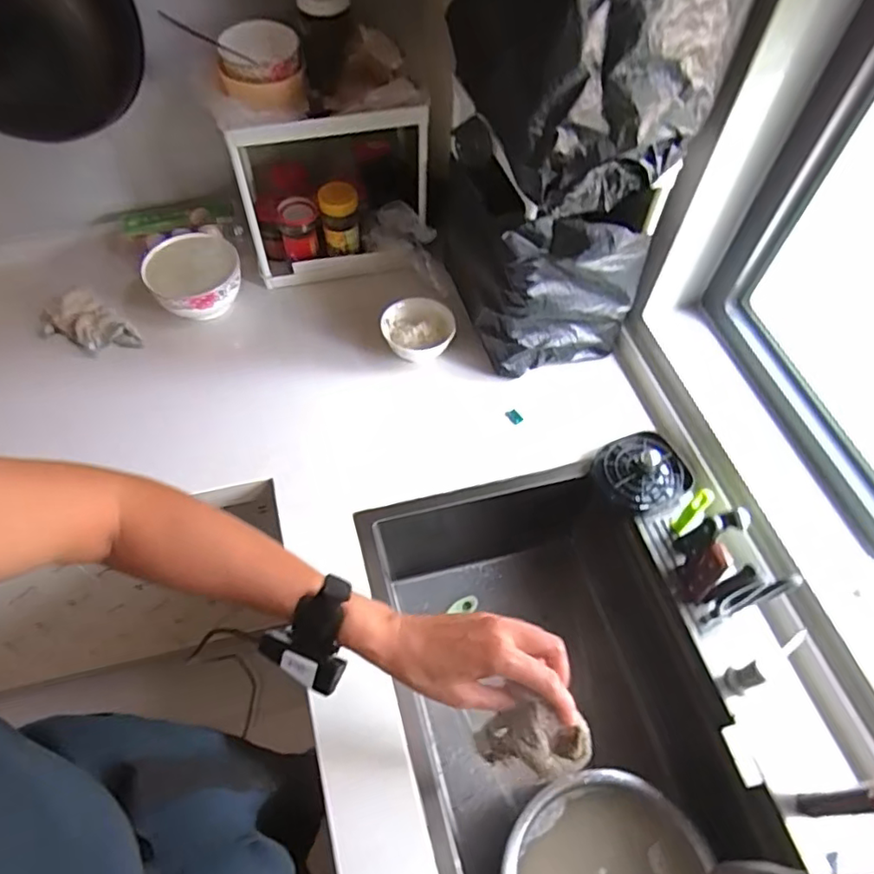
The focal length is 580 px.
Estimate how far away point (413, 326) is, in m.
0.904
